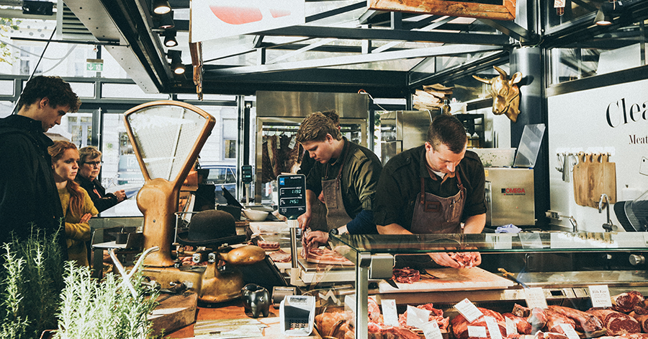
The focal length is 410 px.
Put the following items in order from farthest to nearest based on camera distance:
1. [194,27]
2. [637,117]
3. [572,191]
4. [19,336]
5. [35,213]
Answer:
[572,191] > [637,117] > [35,213] > [194,27] > [19,336]

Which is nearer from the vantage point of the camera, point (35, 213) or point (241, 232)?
point (35, 213)

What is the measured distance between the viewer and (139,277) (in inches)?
39.7

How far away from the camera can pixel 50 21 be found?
20.6 ft

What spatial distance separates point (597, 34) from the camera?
163 inches

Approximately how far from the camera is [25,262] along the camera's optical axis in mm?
1211

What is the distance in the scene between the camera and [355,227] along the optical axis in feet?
9.23

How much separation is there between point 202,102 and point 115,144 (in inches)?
70.5

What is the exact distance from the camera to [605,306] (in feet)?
5.82

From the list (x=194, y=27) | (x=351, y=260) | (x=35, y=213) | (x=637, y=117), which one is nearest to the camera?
(x=351, y=260)

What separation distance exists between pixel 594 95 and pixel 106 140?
304 inches

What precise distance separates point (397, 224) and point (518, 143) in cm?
319

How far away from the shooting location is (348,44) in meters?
7.16

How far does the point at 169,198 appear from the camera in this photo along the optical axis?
6.11 feet

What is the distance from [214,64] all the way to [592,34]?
5.55 meters

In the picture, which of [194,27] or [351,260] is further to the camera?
[194,27]

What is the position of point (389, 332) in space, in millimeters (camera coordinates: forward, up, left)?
(1497, -589, -239)

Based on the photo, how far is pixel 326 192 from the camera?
329 centimetres

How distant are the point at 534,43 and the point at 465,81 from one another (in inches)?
68.0

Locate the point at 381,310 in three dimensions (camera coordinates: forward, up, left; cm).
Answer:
(160, -54, -22)

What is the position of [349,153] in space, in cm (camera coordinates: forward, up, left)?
(305, 11, -19)

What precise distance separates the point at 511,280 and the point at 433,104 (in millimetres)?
5062

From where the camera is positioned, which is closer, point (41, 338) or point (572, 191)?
point (41, 338)
